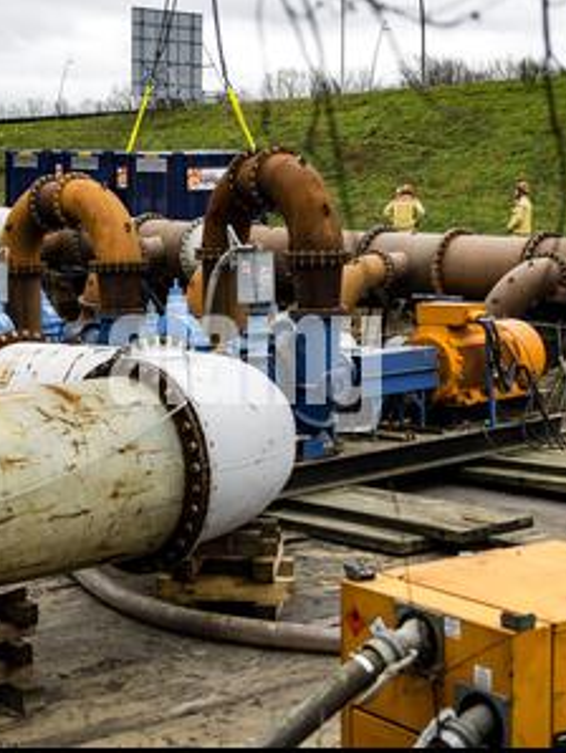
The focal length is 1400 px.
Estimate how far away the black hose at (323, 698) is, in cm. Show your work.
Edge pixels: (274, 748), (377, 654)
True size ≈ 41.1 cm
Size in the image = √((377 − 274)² + (748 − 654)²) = 139 px
Distance from the camera = focal length × true size ÷ size in the image = 1400 × 41.1 ÷ 139 = 414.0 cm
